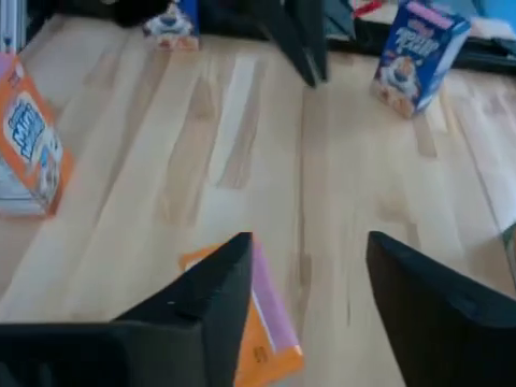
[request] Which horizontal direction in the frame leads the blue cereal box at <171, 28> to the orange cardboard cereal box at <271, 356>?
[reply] right
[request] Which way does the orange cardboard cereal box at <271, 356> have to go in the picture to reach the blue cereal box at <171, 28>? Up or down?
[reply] up
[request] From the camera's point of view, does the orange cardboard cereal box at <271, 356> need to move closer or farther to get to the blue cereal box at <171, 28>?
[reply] farther
